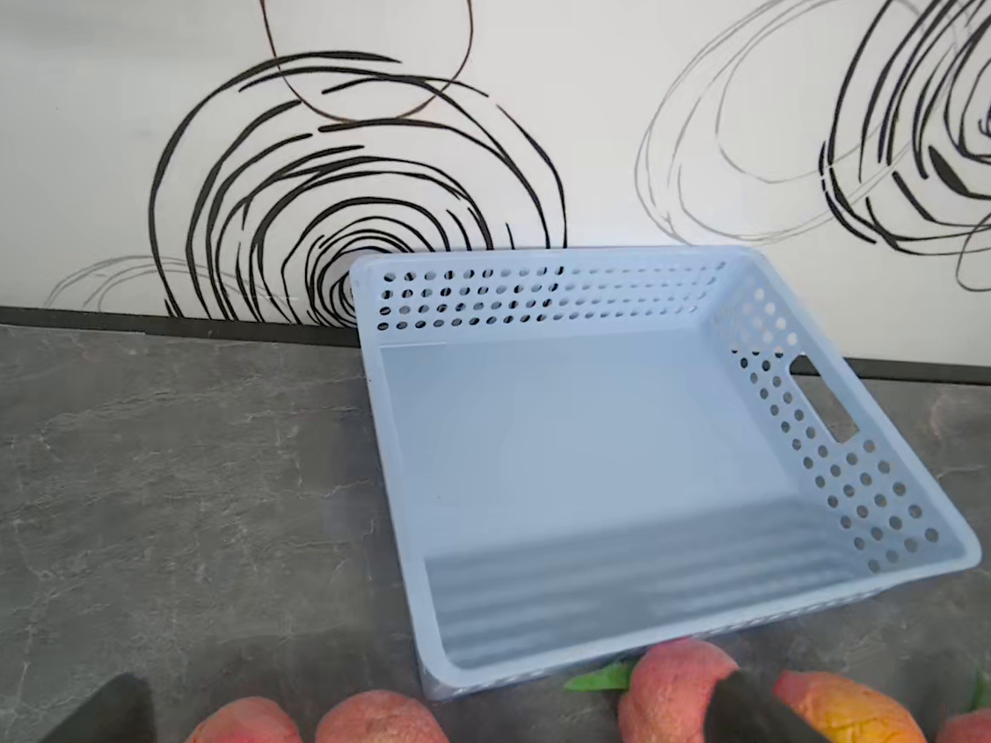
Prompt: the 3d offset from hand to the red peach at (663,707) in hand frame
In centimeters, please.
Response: right by 12 / down by 18 / forward by 12

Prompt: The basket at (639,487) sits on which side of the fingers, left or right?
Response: right

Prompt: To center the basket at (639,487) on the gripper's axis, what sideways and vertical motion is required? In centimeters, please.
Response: right by 15 / down by 18

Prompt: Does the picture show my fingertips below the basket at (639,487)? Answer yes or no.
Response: yes

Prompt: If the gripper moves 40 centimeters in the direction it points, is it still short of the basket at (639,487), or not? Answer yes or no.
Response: no

